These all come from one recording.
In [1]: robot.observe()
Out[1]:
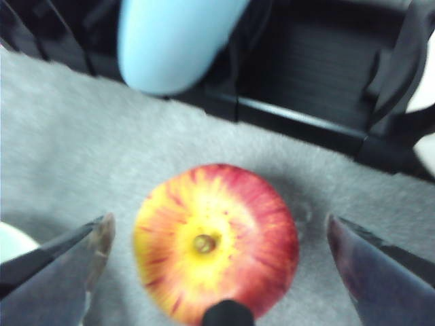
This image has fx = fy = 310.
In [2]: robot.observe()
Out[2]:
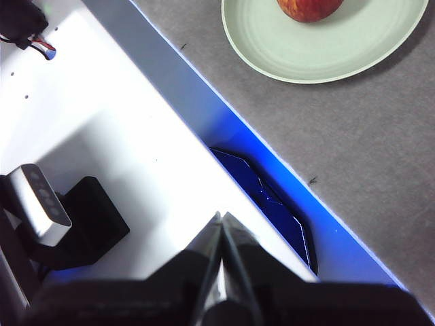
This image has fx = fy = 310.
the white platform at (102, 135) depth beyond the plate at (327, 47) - 3 inches
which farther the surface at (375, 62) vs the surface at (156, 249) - the surface at (156, 249)
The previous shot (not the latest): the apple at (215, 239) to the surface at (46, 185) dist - 6 inches
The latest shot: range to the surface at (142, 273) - 14 inches
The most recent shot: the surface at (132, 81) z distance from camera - 15 inches
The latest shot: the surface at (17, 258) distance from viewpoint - 10 inches
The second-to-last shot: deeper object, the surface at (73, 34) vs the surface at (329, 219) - the surface at (73, 34)
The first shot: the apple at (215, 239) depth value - 4 inches
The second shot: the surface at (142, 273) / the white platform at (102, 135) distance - 7 inches
